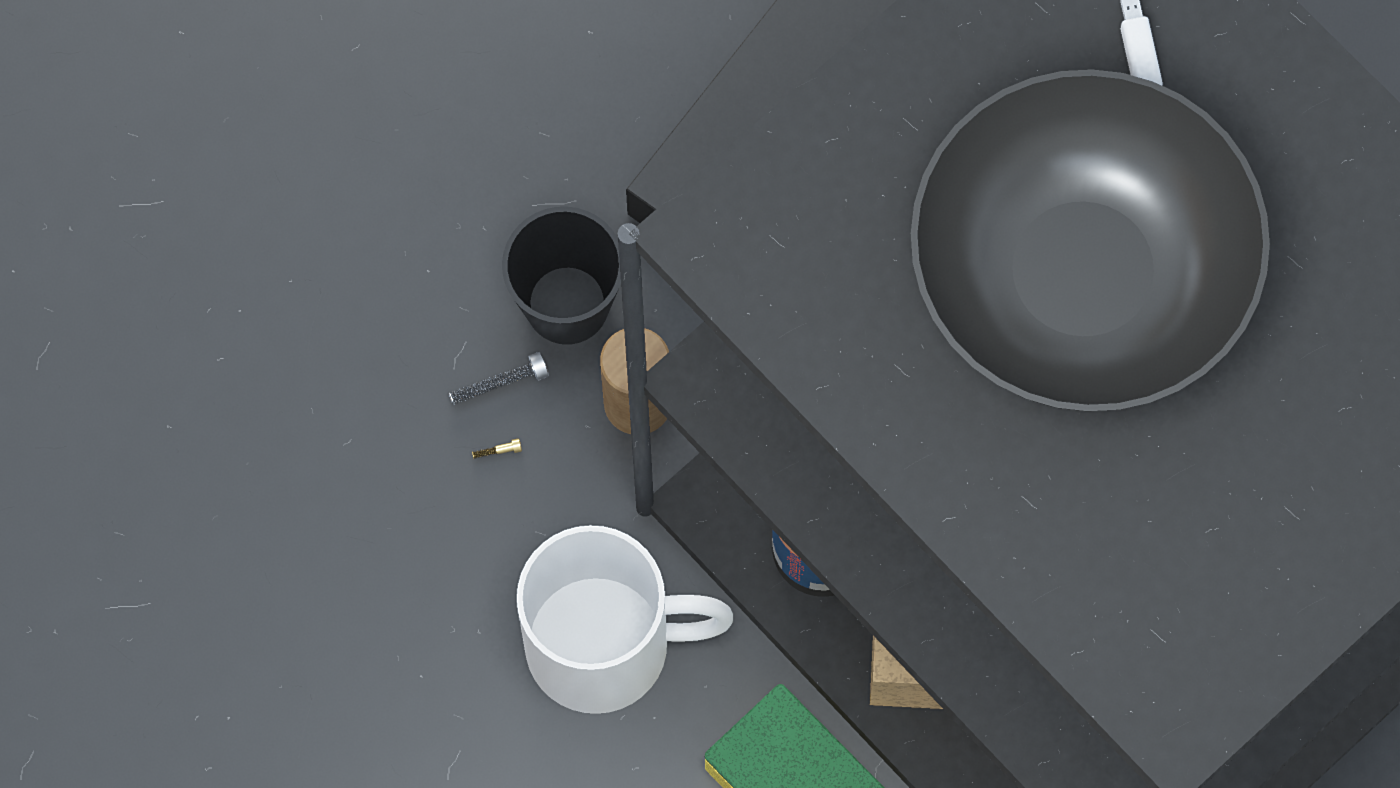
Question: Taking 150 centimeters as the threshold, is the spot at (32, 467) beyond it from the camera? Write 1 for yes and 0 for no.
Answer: 1

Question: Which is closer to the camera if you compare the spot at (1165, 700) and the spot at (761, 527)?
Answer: The spot at (1165, 700)

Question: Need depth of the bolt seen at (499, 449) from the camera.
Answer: Approx. 277 centimeters

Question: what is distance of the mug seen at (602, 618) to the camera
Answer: Approx. 274 centimeters

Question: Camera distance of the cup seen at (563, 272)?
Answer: Approx. 280 centimeters

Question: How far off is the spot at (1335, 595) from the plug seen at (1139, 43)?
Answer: Approx. 27 centimeters

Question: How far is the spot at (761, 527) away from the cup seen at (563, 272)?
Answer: Approx. 19 centimeters

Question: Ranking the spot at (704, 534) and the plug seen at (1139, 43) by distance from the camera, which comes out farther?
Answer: The spot at (704, 534)

